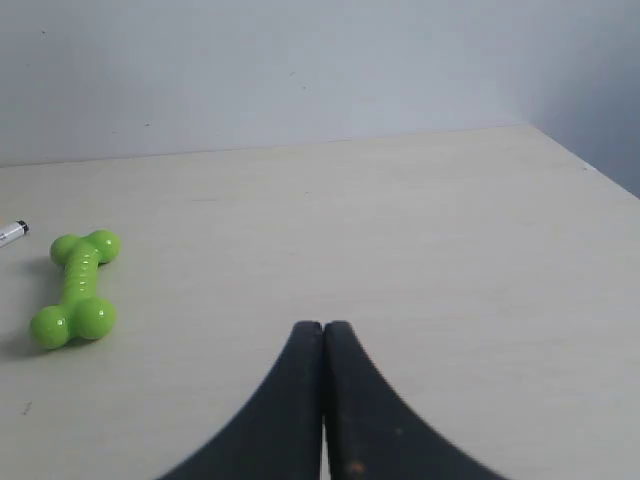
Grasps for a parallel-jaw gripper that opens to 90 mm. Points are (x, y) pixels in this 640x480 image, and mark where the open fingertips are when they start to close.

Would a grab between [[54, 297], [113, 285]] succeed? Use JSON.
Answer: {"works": true}

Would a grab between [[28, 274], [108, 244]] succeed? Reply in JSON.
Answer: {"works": false, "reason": "off_balance"}

